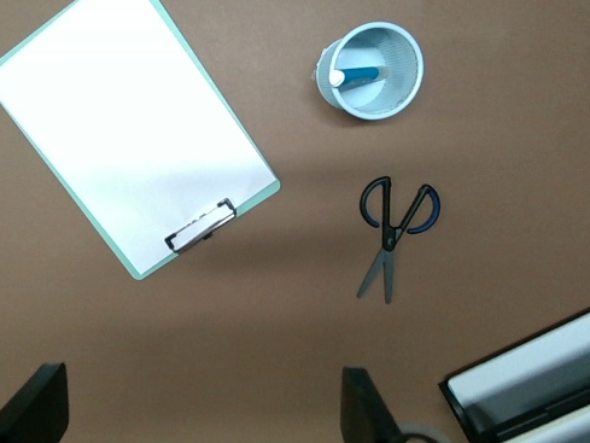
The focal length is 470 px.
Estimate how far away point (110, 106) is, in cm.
54.8
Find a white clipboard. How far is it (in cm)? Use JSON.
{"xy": [106, 88], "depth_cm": 54.3}
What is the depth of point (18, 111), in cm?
55.1
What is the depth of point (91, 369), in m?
0.63
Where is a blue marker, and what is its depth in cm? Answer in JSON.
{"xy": [355, 76], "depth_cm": 48.3}
